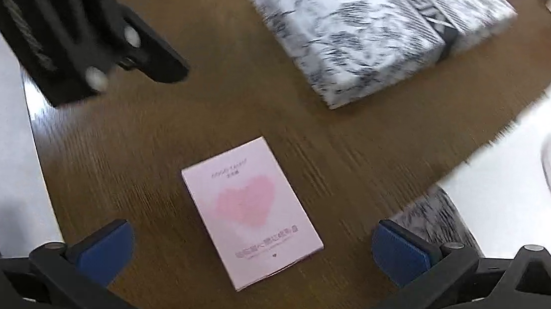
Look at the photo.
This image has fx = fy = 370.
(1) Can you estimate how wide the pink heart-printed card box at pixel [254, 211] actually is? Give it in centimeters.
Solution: 7.0 cm.
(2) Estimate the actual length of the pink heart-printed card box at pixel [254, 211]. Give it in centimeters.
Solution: 10.1 cm.
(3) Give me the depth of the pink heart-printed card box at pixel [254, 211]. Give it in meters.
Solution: 0.258 m.
